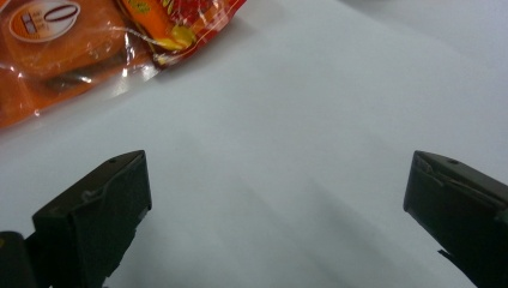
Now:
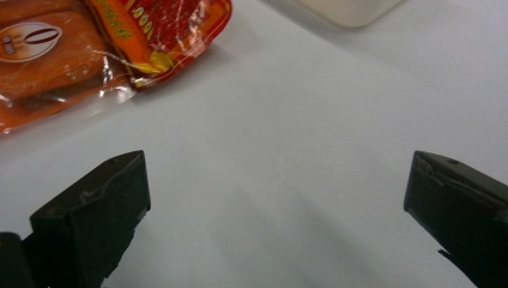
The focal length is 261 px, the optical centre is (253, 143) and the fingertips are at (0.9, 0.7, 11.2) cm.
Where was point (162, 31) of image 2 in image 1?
[183, 4]
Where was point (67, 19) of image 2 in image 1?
out of view
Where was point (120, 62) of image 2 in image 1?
[142, 38]
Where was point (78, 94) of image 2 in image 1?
[102, 73]
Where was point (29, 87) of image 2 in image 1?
[53, 67]
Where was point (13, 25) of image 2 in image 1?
[31, 3]
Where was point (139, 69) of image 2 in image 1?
[161, 45]
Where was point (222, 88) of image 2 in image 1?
[246, 63]
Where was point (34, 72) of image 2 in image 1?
[56, 52]
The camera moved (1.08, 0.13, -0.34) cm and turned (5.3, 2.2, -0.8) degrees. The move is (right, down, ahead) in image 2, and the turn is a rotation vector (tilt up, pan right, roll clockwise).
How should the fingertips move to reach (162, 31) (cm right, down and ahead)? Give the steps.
Same point in image 1: (183, 4)
Lens distortion: small
Corrected for the turn = (183, 4) rotated by (-5.3, -2.2, 0.8) degrees = (177, 31)
Disparity in x = 177 − 162 = 15 px
Pixels from centre = 177 − 253 = -76 px
Depth = (focal length × move right − pixels from centre × move ahead) ÷ disparity = (261 × 1.08 − (-76) × (-0.34)) ÷ 15 = (281.88 − 25.84) ÷ 15 = 256.04 ÷ 15 = 17.1 cm
Right of the camera = (x − centre x) × depth ÷ focal length = (162 − 253) × 17.1 ÷ 261 = -6.0 cm
Down from the camera = (y − centre y) × depth ÷ focal length = (31 − 143) × 17.1 ÷ 261 = -7.3 cm
Offset = (right, down, depth) − fingertips = (-6.0, -7.3, 17.1) − (0.9, 0.7, 11.2) = (-6.9, -8.0, 5.9) cm
Between the fingers? no
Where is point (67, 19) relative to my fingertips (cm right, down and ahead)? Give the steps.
Same point in image 1: out of view, so can't triangulate
Depth by eye ≈ 17.1 cm
Right of the camera = (x − centre x) × depth ÷ focal length = (67 − 253) × 17.1 ÷ 261 = -12.2 cm
Down from the camera = (y − centre y) × depth ÷ focal length = (19 − 143) × 17.1 ÷ 261 = -8.1 cm
Offset = (right, down, depth) − fingertips = (-12.2, -8.1, 17.1) − (0.9, 0.7, 11.2) = (-13.1, -8.8, 5.9) cm
Between the fingers? no
